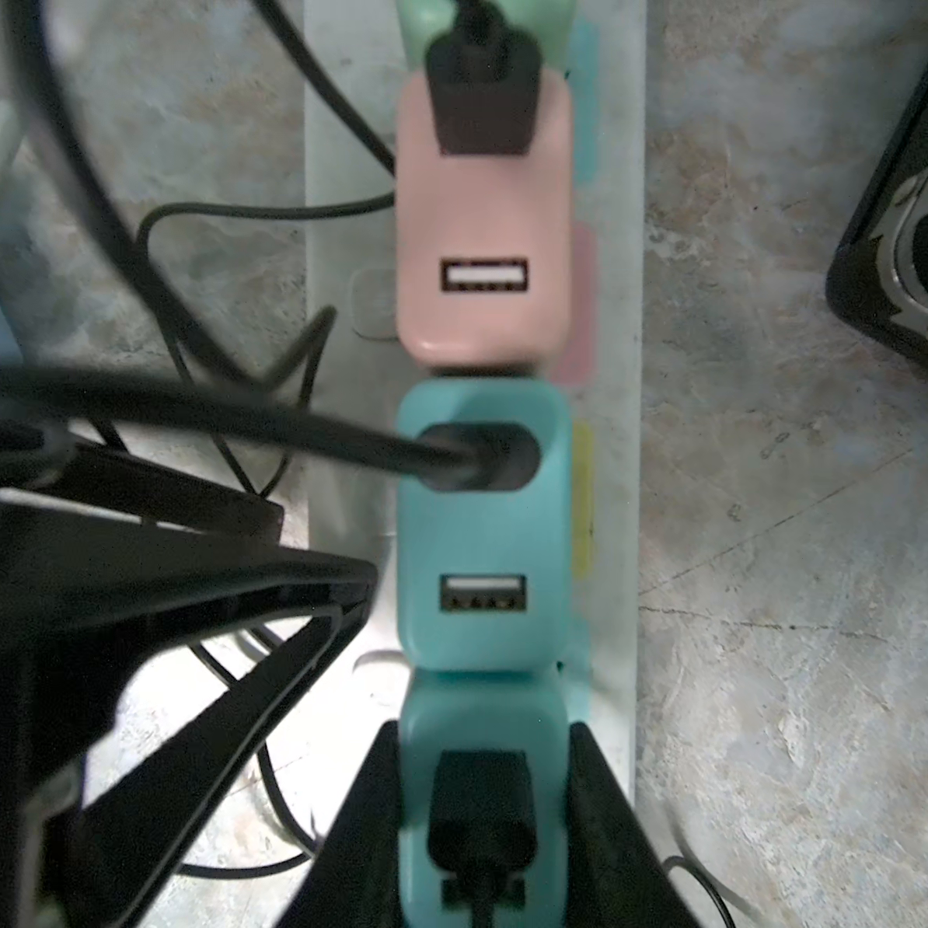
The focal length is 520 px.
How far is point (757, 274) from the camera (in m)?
0.148
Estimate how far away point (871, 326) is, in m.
0.135
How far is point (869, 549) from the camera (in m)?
0.152
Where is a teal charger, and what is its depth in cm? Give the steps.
Position in the image: (485, 544)
Opposite edges: (396, 525), (570, 524)
Span in the image = sqrt((570 - 396)^2 + (525 - 524)^2) = 174 px
True span ≈ 2.4 cm
Distance from the camera = focal length * true span / span in the image = 520 * 2.4 / 174 = 7.2 cm
